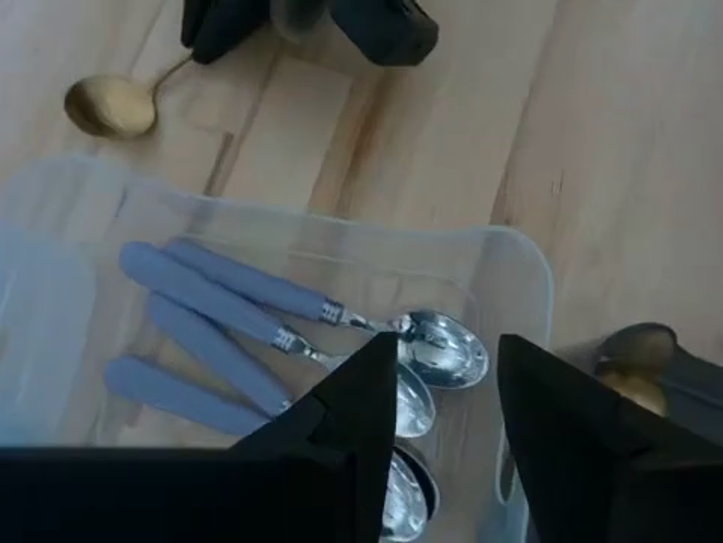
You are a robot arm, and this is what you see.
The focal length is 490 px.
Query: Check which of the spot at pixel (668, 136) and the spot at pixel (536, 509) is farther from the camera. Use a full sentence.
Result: Ranking the spot at pixel (668, 136) and the spot at pixel (536, 509) by depth, the farther comes out as the spot at pixel (668, 136).
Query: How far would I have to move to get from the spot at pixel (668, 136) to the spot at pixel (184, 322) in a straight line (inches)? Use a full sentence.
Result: The real-world distance between the spot at pixel (668, 136) and the spot at pixel (184, 322) is approximately 10.8 in.
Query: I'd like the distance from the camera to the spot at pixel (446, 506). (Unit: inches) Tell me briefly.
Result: The depth of the spot at pixel (446, 506) is 9.1 in.
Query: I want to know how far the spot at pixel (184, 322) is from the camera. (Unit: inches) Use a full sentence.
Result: Seen from the camera, the spot at pixel (184, 322) lies at a depth of 9.5 in.
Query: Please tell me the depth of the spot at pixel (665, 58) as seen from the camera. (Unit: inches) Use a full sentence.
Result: The distance between the lens and the spot at pixel (665, 58) is 10.4 in.
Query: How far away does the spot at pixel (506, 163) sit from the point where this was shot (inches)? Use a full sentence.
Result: Relative to the camera, the spot at pixel (506, 163) sits at a depth of 10.2 in.
